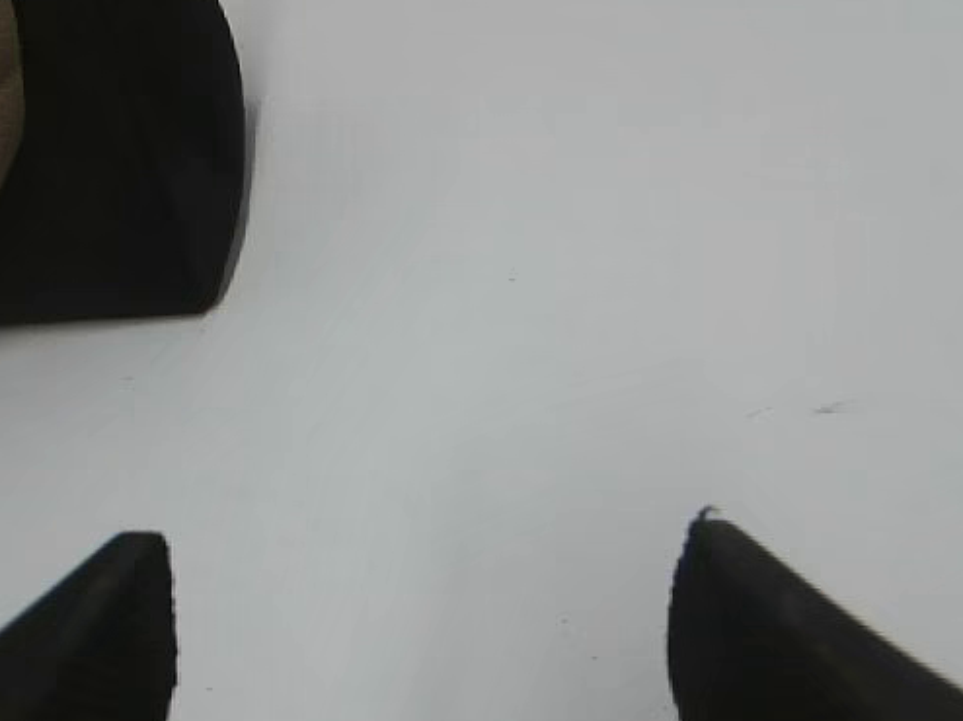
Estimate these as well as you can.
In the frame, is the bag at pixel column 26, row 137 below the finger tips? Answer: No.
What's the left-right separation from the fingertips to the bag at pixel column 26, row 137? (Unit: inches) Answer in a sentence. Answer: The lateral offset of the bag at pixel column 26, row 137 from the gripper fingertips is 5.6 in to the left.
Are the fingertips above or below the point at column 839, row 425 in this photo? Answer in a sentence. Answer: In the photo, the fingertips are below the point at column 839, row 425.
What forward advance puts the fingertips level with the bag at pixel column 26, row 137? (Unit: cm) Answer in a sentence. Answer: To be level with the bag at pixel column 26, row 137, the gripper must still advance 26.9 cm.
